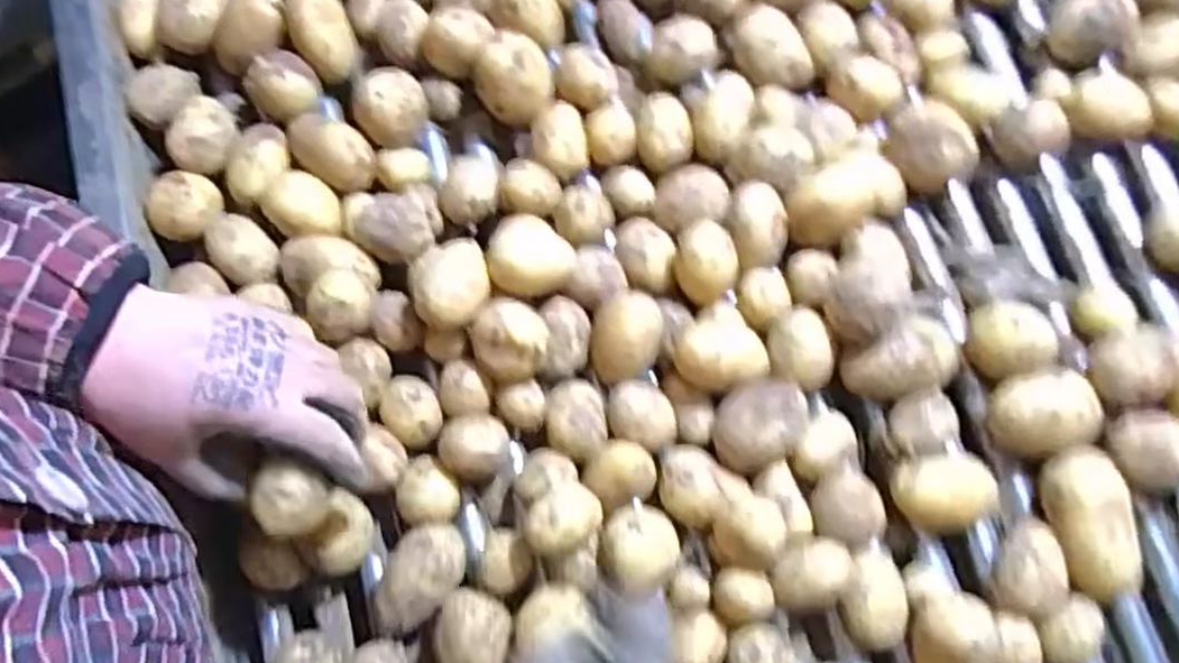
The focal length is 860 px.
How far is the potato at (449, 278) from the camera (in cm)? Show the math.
Endpoints: (455, 238), (455, 329)
Real span ~ 5.2 cm
Apparent span = 329 - 238 = 91 px
Distance = focal length * real span / apparent span = 860 * 5.2 / 91 = 49.1 cm
